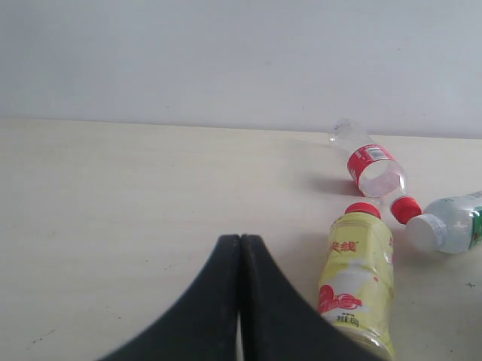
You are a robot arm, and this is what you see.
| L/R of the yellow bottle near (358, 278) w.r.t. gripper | Right |
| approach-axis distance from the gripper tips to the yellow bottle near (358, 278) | 155 mm |
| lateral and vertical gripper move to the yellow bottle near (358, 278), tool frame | 96 mm right / 126 mm down |
